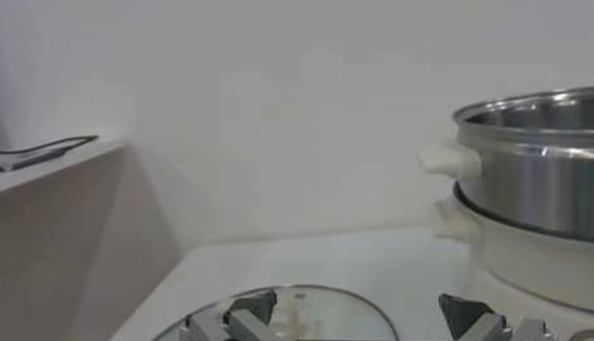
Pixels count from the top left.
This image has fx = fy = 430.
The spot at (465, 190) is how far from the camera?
370 millimetres

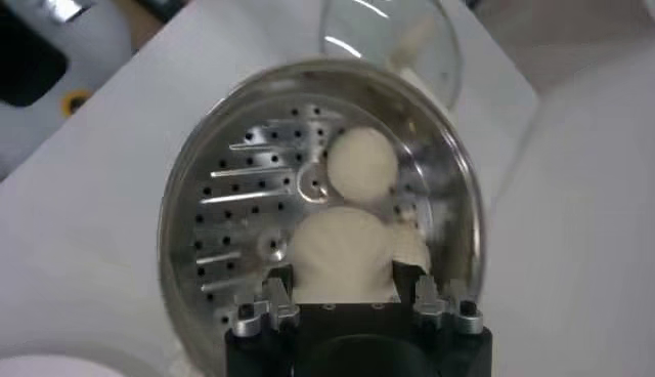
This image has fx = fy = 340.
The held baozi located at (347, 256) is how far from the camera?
231 millimetres

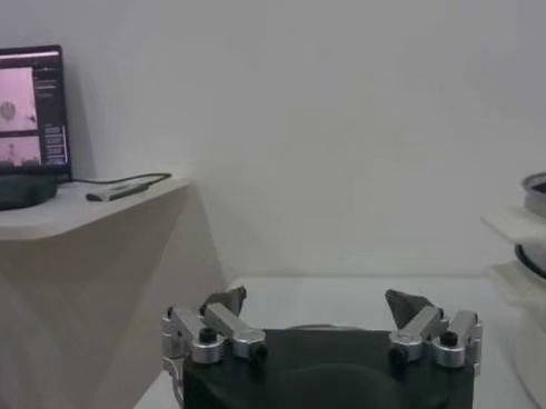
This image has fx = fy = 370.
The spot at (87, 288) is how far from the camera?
846 millimetres

